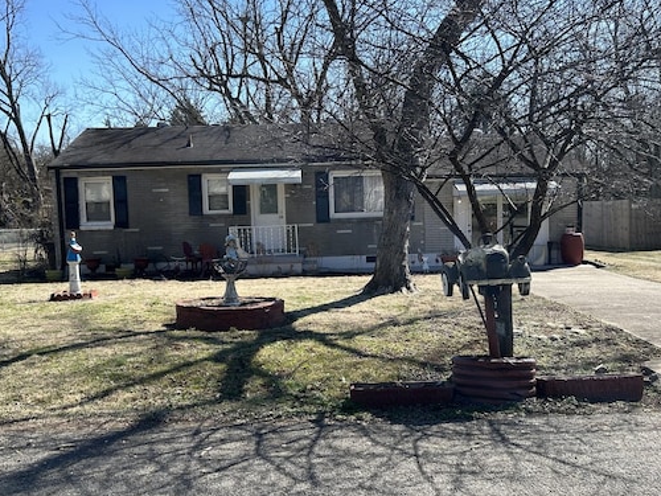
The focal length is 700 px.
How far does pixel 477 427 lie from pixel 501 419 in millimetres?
285

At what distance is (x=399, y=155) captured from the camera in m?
6.75

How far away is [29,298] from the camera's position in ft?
40.8

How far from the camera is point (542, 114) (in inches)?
235

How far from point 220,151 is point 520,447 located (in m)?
14.3

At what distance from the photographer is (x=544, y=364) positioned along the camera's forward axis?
22.5ft

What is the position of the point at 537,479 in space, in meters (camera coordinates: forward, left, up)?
(3.98, -1.18, -1.32)

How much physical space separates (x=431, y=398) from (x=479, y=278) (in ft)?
3.39

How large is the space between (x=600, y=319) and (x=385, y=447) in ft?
19.1

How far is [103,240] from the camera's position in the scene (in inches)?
680

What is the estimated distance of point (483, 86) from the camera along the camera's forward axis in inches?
239

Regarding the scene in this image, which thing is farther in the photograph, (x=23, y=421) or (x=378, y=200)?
(x=378, y=200)

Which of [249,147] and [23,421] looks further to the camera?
[249,147]

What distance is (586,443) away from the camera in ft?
15.1

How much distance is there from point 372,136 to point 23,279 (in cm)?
1255

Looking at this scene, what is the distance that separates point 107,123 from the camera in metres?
31.2

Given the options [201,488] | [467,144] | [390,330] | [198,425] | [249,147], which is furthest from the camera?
[249,147]

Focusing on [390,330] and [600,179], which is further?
[390,330]

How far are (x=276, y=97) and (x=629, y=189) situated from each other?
206 inches

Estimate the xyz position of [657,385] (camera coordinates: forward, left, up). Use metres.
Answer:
(5.99, -2.81, -1.18)

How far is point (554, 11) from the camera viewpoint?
595 centimetres

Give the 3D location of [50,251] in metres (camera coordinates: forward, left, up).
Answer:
(17.37, 6.91, -0.10)

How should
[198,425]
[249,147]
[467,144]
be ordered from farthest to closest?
[249,147] → [467,144] → [198,425]
